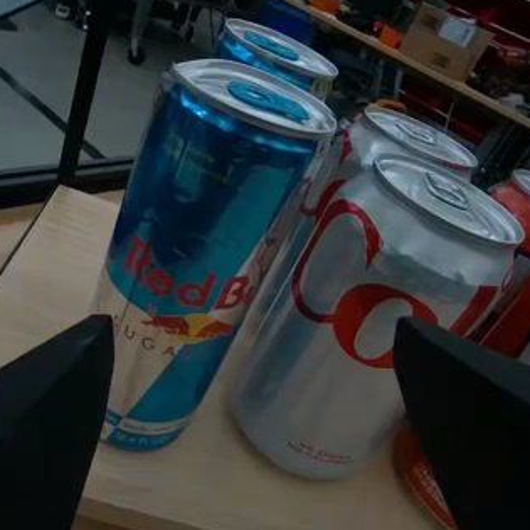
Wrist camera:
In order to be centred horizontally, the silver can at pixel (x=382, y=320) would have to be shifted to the left.
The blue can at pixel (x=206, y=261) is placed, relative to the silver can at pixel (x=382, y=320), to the left in this shot.
